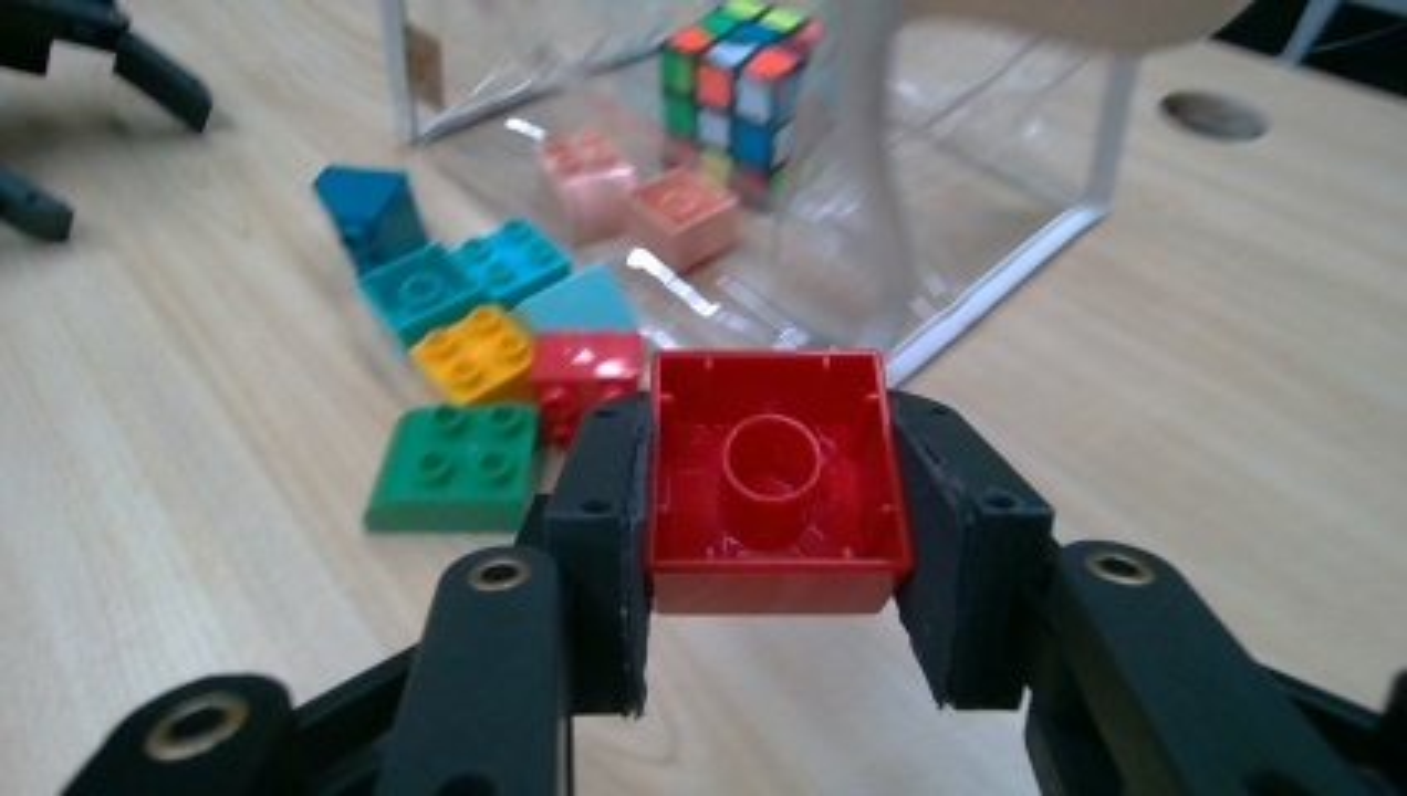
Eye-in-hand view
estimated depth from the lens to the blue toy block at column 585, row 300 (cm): 22.9
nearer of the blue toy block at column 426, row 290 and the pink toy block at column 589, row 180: blue toy block
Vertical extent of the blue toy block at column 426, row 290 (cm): 2.3
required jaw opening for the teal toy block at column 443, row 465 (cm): 4.3
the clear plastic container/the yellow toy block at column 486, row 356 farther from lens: clear plastic container
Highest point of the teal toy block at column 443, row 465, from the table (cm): 2.3
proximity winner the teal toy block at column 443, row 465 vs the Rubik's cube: teal toy block
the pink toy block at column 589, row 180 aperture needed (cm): 3.7
